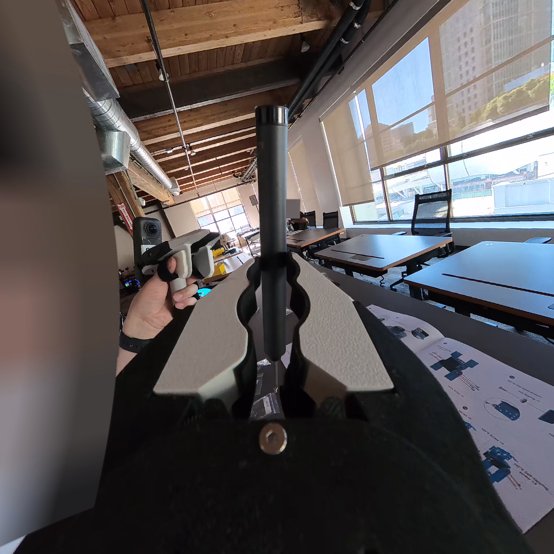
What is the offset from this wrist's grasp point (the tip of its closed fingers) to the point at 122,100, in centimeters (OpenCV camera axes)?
(-209.9, -238.1, 300.1)

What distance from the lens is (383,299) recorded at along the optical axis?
24.84 inches

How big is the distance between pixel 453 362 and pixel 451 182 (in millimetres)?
3997

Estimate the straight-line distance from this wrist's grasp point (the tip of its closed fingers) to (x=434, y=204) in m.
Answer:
2.980

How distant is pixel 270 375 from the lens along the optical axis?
1.594 feet

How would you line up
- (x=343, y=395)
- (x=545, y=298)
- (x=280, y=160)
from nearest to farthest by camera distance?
(x=343, y=395) < (x=280, y=160) < (x=545, y=298)

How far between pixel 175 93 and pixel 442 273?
13.253 ft

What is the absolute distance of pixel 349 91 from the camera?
401.2 centimetres

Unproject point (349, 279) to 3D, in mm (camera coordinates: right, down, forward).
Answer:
(258, 9, 830)

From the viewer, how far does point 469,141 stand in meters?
2.944

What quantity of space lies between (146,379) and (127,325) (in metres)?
0.355

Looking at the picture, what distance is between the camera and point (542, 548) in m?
0.189

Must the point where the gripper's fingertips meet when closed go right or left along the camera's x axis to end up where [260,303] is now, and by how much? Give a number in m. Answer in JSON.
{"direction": "left", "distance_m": 0.063}

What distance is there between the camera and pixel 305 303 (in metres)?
0.096

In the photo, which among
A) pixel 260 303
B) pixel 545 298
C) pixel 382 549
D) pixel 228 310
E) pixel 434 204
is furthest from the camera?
pixel 434 204

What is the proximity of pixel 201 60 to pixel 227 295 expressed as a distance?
14.241 feet

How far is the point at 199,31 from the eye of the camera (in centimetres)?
239.3

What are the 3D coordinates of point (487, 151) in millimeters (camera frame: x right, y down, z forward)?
(2532, -1513, 2793)

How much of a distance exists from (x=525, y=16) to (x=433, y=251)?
2.321 meters

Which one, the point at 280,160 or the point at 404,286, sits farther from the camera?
the point at 404,286

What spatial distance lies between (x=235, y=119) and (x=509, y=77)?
400.1 centimetres

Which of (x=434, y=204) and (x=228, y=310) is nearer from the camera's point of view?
(x=228, y=310)

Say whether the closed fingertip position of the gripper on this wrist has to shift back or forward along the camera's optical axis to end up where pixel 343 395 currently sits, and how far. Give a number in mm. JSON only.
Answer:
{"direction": "back", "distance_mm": 90}

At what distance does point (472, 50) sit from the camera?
255.7cm

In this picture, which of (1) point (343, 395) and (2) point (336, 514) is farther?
(1) point (343, 395)

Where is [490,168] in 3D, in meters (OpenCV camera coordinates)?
(2.630, -1.336, 2.865)

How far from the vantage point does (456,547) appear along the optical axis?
0.037 metres
